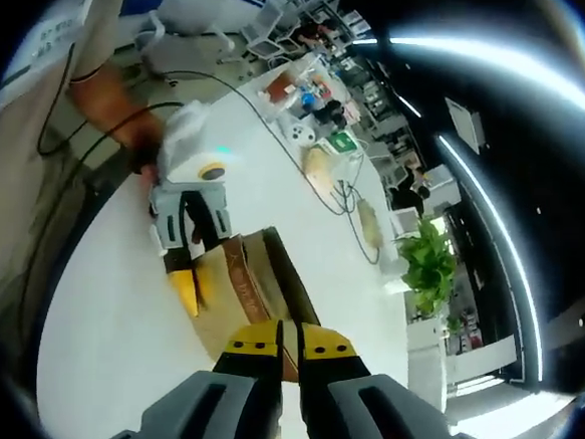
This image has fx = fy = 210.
Q1. Depth comparison between pixel (328, 245) and pixel (255, 201): which is farther?
A1. Pixel (328, 245), I'd say.

Q2. Is the separation between pixel (348, 141) and the camera under 400 mm? (yes/no)
A2. No.

Q3. distance from camera to pixel (428, 145)?
A3. Approximately 4845 mm.

